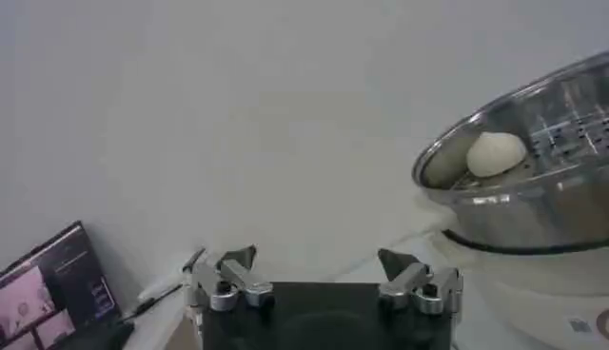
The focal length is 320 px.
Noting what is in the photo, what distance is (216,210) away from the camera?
44.4 centimetres

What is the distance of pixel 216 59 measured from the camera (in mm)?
414

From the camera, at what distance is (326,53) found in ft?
1.352

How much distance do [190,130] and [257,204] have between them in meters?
0.136

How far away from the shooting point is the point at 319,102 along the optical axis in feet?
1.381

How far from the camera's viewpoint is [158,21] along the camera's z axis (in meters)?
0.408

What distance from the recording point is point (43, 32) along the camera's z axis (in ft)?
1.347

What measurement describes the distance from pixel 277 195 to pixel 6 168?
0.378 m

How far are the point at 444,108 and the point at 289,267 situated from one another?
308 mm

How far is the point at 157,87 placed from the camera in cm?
42.0

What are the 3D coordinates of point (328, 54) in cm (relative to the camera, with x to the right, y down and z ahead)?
(3.1, -16.4, 41.2)

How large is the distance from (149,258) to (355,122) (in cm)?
35.1

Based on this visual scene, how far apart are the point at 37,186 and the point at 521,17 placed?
2.283 feet

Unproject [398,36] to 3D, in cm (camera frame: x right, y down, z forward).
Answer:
(12.1, -18.6, 40.8)

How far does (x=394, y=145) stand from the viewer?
430 mm

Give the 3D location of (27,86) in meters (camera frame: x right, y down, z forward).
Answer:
(-0.375, -0.125, 0.420)

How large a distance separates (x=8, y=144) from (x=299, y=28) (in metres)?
0.428

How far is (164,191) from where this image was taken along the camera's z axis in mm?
441
